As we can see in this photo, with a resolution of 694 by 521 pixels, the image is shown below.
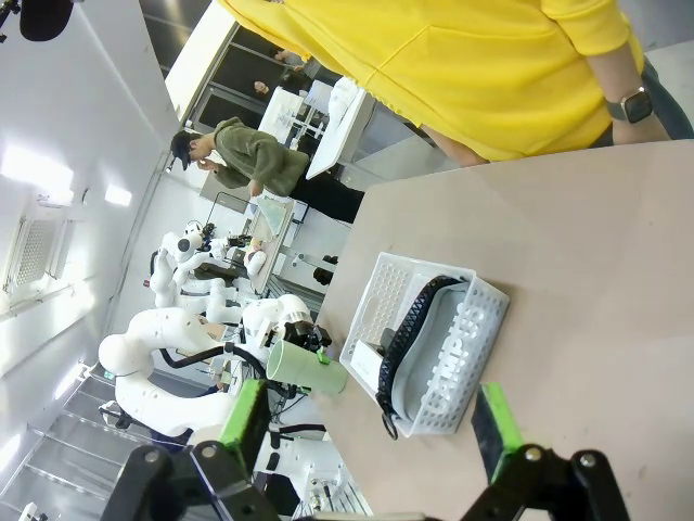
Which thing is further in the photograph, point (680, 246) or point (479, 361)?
point (479, 361)

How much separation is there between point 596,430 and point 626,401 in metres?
0.035

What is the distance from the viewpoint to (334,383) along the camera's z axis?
70.2 cm

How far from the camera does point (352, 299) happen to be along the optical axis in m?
0.799

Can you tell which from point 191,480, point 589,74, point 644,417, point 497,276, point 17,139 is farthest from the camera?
point 17,139

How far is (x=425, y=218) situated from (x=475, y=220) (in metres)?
0.131

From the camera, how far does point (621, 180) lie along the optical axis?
0.977 ft

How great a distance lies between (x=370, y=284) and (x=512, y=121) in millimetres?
304

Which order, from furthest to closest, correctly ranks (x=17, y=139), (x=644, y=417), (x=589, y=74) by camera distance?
1. (x=17, y=139)
2. (x=589, y=74)
3. (x=644, y=417)

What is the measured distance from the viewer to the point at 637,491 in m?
0.204

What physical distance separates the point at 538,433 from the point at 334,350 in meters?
0.540

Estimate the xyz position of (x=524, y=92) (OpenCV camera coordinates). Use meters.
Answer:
(0.187, -0.182, 0.342)

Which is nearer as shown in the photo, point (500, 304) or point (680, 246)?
point (680, 246)

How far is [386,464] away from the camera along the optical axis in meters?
0.508

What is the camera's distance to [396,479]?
1.562ft

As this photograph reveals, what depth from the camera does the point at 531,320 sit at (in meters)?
0.363

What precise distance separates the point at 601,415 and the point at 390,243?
514 mm

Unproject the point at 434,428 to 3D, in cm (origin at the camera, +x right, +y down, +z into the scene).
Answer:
(10.3, 16.8, 39.8)

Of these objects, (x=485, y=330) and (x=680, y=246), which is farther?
(x=485, y=330)

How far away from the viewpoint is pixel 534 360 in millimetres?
346

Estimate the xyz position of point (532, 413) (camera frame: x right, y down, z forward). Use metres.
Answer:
(0.183, 0.132, 0.327)

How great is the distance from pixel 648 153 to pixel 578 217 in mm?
100

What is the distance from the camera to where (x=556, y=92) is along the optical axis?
0.333 meters
